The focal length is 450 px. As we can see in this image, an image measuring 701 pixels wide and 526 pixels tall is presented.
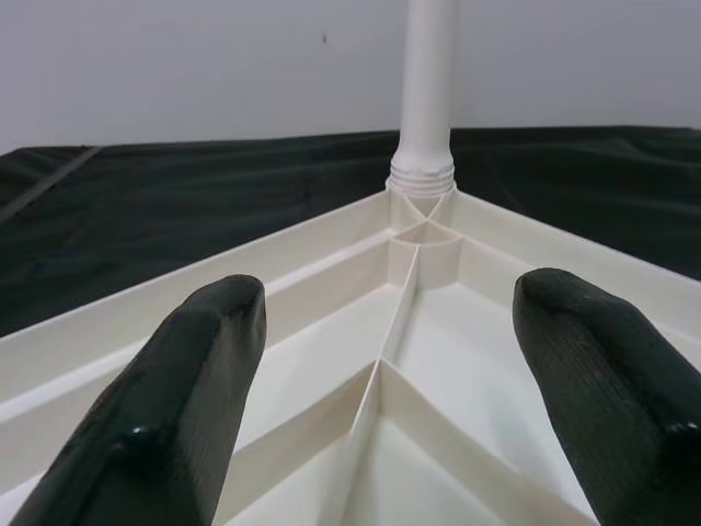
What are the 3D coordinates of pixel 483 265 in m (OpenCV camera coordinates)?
(0.076, 0.001, 0.263)

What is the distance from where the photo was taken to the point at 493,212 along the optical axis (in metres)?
0.295

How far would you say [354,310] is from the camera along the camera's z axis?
24.5 centimetres

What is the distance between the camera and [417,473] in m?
0.164

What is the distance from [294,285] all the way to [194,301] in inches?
5.79

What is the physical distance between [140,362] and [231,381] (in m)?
0.017

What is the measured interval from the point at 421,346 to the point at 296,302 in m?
0.067

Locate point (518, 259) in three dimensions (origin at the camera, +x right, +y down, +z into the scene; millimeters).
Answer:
(103, -3, 280)

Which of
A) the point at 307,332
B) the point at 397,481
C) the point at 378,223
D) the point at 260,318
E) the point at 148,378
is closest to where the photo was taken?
the point at 148,378

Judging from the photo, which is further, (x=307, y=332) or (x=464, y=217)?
(x=464, y=217)

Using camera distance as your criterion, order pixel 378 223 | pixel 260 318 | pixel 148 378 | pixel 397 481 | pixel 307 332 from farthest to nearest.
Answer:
pixel 378 223 → pixel 307 332 → pixel 397 481 → pixel 260 318 → pixel 148 378

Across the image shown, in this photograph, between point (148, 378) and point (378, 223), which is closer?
point (148, 378)

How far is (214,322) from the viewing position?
0.073 m

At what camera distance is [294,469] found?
0.160m

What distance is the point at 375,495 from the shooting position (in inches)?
6.20

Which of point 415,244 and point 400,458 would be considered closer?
point 400,458

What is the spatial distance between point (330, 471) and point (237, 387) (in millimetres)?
93

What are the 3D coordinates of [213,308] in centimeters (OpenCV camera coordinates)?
(-2.4, 0.8, 7.8)

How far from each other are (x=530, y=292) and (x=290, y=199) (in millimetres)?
330

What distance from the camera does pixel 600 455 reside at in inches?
2.68

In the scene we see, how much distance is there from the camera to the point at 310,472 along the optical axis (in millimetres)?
160

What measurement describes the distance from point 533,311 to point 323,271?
157mm

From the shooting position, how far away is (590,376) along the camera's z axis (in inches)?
2.76
